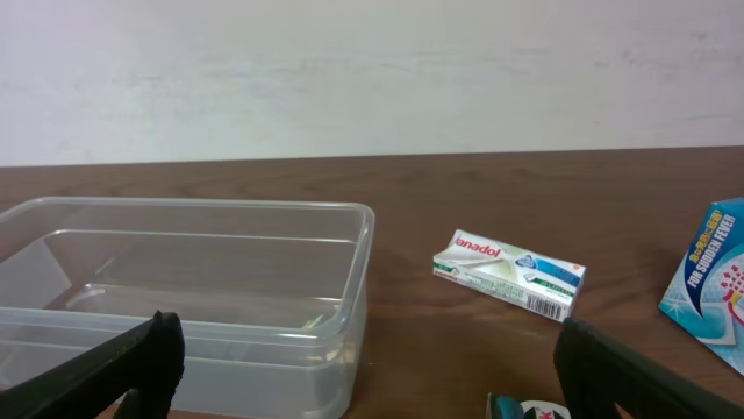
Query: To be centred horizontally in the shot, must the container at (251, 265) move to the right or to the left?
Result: right
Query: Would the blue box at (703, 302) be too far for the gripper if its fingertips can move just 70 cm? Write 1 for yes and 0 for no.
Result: 0
